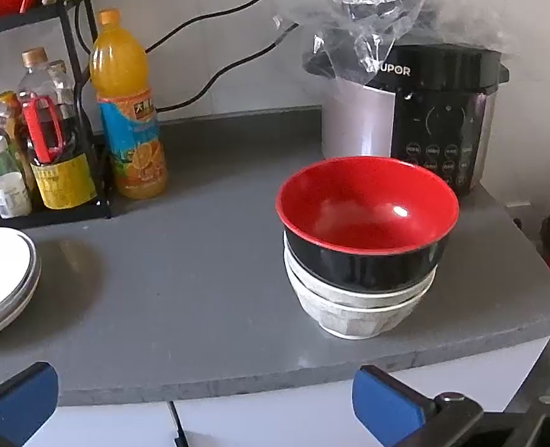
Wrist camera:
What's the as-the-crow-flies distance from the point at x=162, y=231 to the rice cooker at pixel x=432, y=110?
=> 15.6 inches
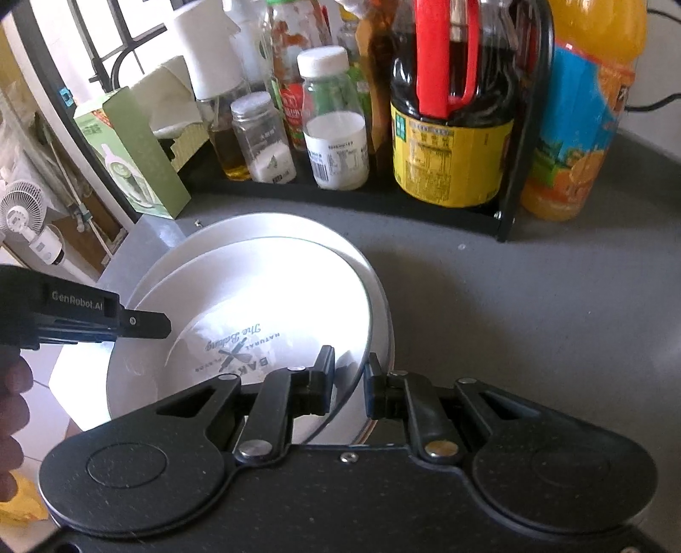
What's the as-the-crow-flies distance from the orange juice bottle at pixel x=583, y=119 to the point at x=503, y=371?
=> 7.8 inches
